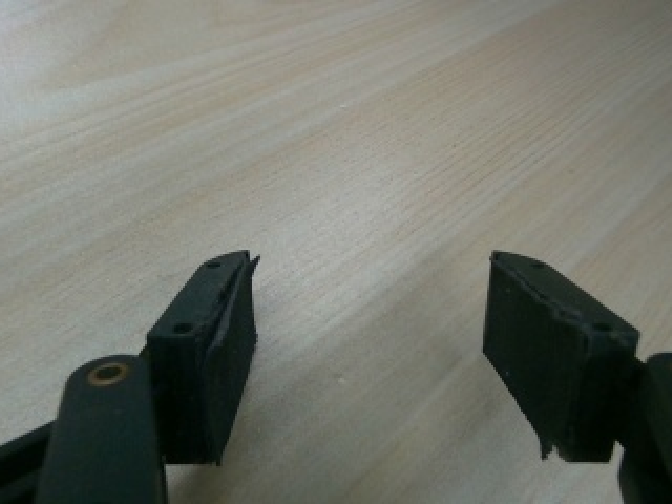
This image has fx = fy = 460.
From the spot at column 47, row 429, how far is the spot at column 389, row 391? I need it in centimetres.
7.1 centimetres

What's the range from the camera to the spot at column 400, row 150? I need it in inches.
5.6 inches

